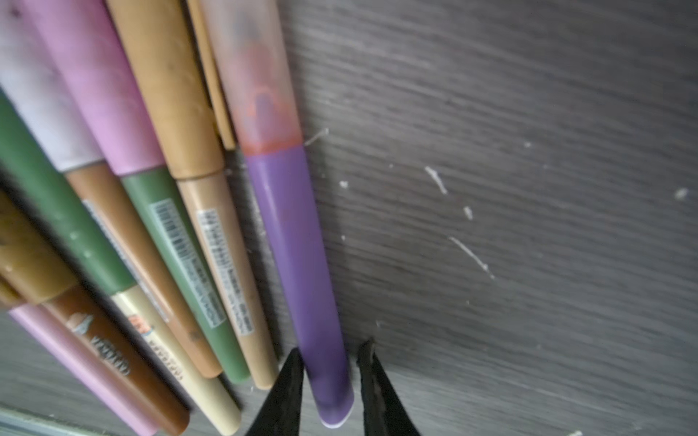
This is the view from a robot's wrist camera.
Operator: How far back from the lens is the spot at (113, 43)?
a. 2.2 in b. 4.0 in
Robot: a
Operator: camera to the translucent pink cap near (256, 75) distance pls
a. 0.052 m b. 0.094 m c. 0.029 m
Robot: a
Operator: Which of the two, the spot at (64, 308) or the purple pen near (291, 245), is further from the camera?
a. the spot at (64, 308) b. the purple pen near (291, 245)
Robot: a
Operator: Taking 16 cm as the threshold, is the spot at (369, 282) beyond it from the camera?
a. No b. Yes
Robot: a
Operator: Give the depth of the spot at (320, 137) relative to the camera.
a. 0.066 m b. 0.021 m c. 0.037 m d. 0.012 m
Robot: a
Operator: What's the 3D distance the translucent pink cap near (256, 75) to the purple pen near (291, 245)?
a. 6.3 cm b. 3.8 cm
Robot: b
